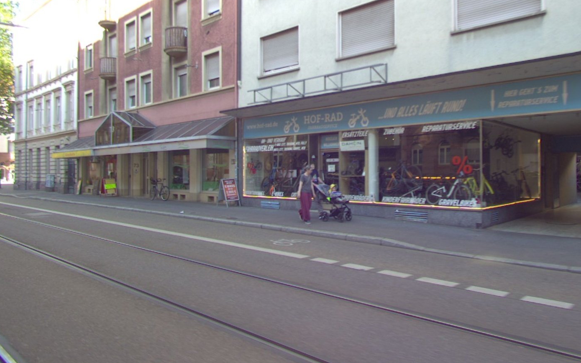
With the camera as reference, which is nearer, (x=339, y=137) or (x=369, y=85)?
(x=369, y=85)

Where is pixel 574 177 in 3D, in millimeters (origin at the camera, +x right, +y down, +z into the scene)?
(13036, -173, 18151)

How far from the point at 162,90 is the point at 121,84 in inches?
187

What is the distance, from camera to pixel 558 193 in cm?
1590

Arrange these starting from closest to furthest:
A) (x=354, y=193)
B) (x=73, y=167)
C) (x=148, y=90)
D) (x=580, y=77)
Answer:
(x=580, y=77)
(x=354, y=193)
(x=148, y=90)
(x=73, y=167)

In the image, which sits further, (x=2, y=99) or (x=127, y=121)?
(x=2, y=99)

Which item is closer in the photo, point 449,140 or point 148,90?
point 449,140

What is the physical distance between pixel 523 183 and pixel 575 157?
6.41 m

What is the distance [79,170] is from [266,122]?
19.5 metres

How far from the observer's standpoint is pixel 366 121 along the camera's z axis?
12.7 meters

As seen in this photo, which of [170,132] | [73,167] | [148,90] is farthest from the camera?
[73,167]

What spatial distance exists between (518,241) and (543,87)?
3.52 m

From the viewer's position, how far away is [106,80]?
26675mm

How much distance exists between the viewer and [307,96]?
47.2ft

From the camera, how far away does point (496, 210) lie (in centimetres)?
1085

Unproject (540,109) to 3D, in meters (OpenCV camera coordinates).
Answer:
(5.77, -1.62, 9.15)

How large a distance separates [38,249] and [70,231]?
2.70 meters

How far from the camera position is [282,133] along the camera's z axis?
609 inches

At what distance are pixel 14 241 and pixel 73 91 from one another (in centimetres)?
2351

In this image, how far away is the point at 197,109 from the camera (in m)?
19.5

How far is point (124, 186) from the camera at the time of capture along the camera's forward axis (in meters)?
25.4

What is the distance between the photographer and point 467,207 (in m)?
10.6

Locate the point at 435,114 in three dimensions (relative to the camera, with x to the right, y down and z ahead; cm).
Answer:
(395, -177, 1103)
